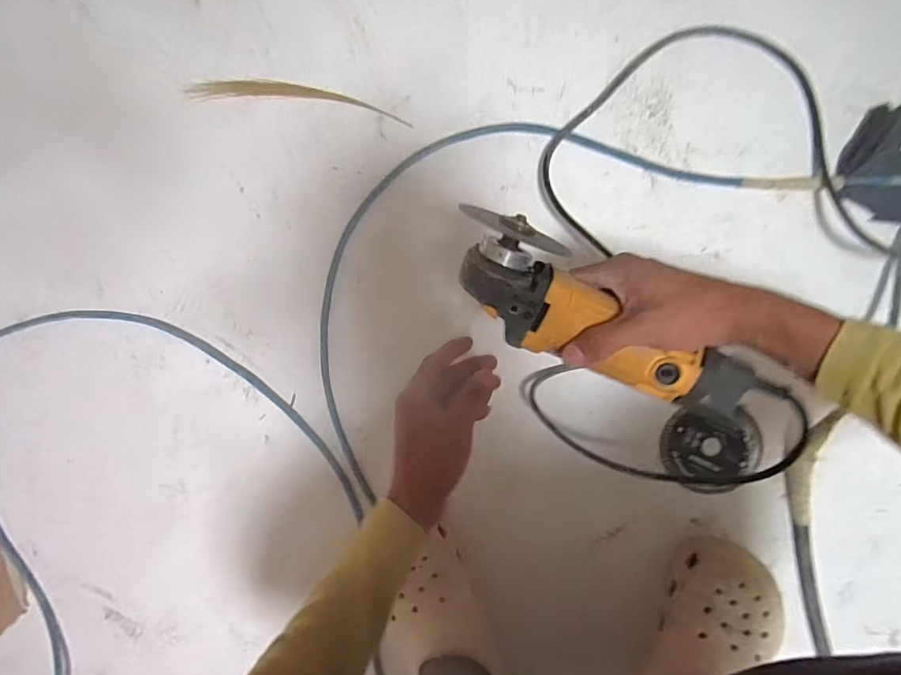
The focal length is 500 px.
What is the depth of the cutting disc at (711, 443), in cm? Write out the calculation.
Edges: (658, 449), (763, 449)
Real span ≈ 10.9 cm
Apparent span = 763 - 658 = 105 px
Depth = focal length * real span / apparent span = 500 * 10.9 / 105 = 51.9 cm
